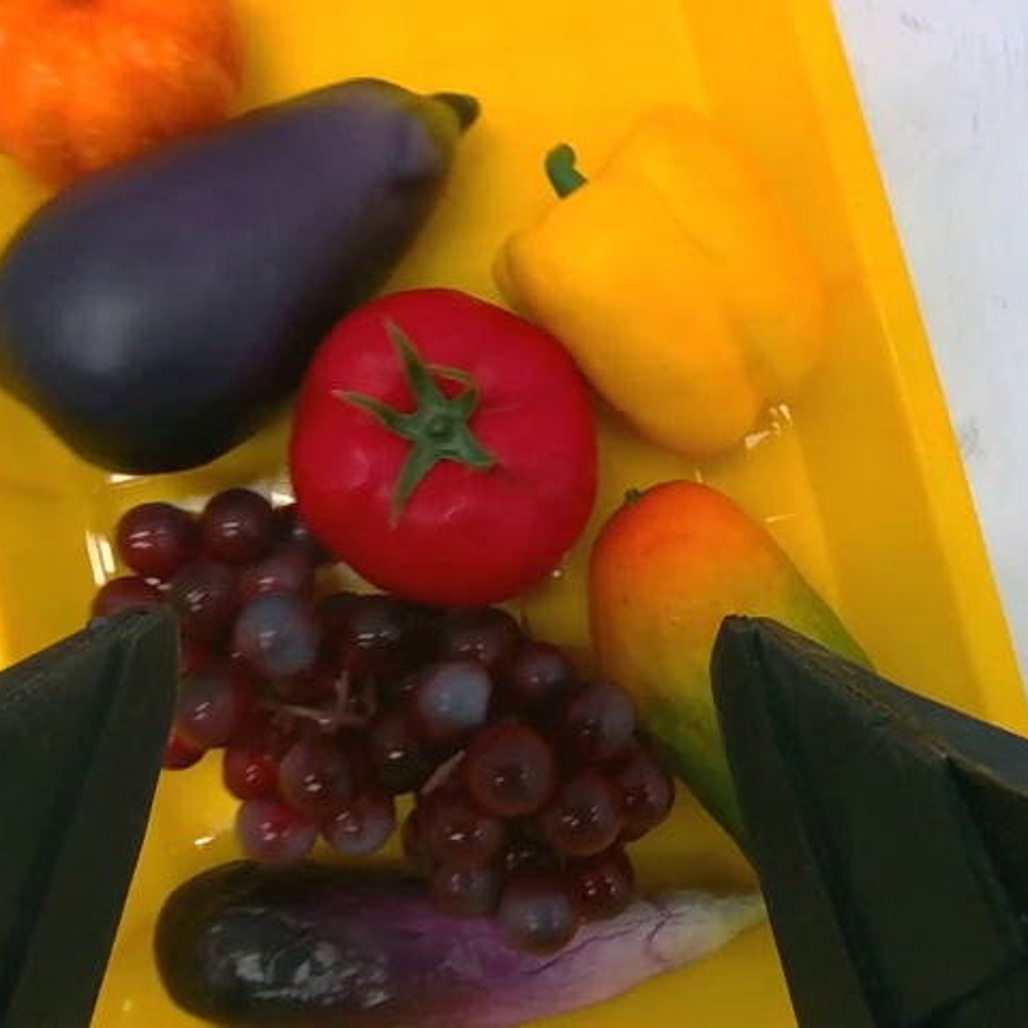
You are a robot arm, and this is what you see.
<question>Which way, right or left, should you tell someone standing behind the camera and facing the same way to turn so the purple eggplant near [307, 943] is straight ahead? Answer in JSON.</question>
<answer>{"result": "left"}</answer>
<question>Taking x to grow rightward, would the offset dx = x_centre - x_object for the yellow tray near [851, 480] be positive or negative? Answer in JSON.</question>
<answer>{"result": "negative"}</answer>
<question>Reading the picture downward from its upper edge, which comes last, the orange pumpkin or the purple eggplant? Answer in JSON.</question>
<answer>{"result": "the purple eggplant"}</answer>
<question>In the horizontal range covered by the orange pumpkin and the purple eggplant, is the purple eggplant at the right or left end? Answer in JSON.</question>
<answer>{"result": "right"}</answer>
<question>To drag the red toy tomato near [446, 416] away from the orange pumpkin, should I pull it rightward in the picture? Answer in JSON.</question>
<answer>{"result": "yes"}</answer>
